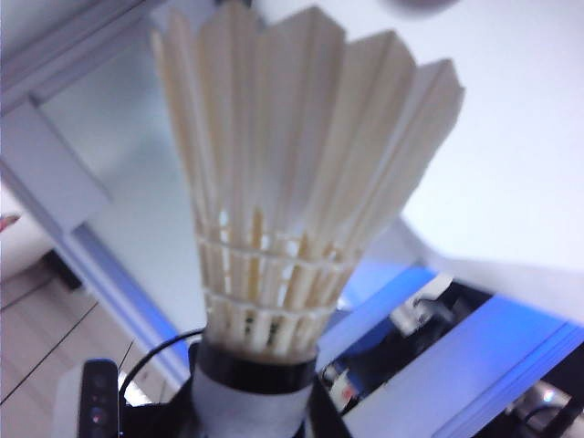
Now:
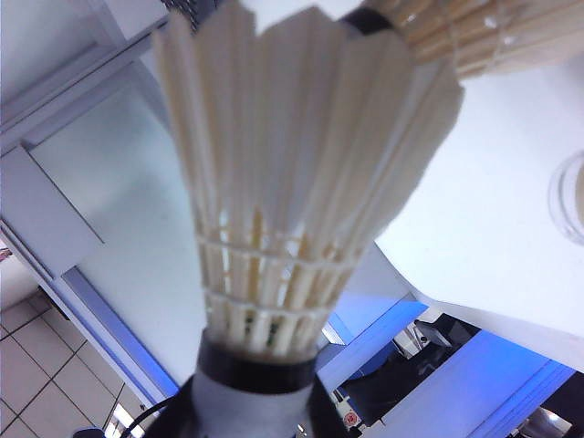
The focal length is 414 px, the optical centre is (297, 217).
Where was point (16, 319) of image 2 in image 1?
[17, 291]
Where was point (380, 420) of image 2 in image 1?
[383, 386]
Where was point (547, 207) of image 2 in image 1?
out of view
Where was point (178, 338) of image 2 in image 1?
[185, 299]
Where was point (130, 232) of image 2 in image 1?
[138, 192]
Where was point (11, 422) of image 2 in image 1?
[13, 389]
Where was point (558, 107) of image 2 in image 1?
out of view
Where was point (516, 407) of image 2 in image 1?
[518, 376]
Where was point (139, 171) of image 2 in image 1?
[147, 131]
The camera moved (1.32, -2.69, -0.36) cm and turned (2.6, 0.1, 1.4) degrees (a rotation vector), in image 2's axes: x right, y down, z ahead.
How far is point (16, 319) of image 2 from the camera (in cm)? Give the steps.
Match in image 1: (17, 291)
Lens distortion: small
With the camera's turn undone = (17, 291) rotated by (-2.6, -0.1, -1.4) degrees = (15, 318)
Disparity in x = 15 - 16 = -1 px, too small to triangulate
Depth ~ 295.8 cm
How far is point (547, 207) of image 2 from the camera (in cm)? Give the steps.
Match in image 1: out of view, so can't triangulate
Depth ~ 19.0 cm
